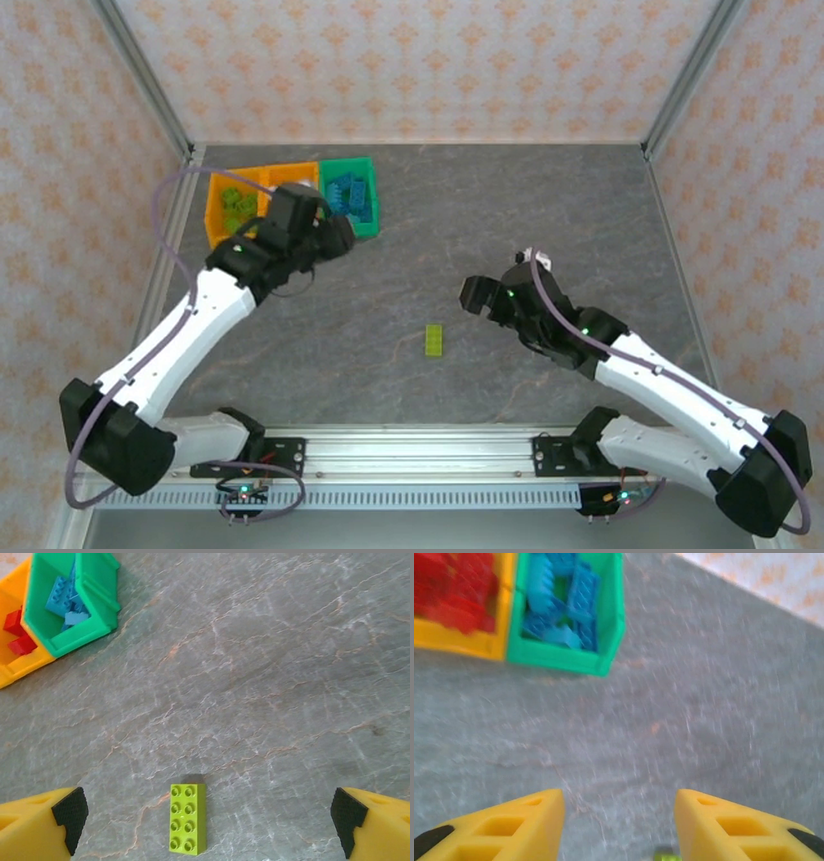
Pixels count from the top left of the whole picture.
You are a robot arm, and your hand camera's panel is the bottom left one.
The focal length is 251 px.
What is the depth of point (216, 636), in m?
0.302
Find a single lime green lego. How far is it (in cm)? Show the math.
Location: (187, 818)
Endpoints: (169, 819), (206, 819)
Apparent size = 206 - 169 = 37 px
True size: about 3.7 cm
Depth = focal length * true size / apparent size = 251 * 3.7 / 37 = 25.1 cm
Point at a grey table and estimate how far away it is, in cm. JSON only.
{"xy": [288, 681], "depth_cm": 24.9}
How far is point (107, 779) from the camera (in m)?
0.328
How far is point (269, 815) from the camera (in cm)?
22.8
